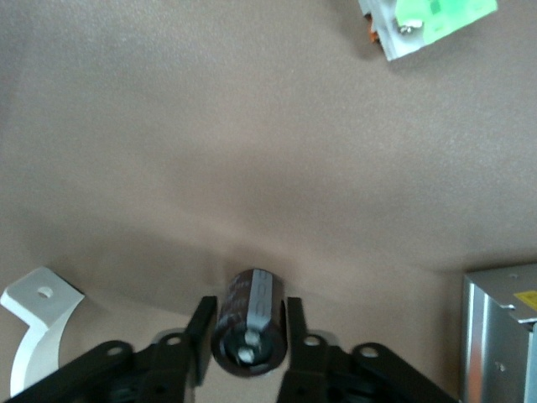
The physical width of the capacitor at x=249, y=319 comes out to 1 inch.
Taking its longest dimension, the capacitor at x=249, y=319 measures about 2 inches.
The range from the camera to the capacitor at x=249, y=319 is 5 inches.
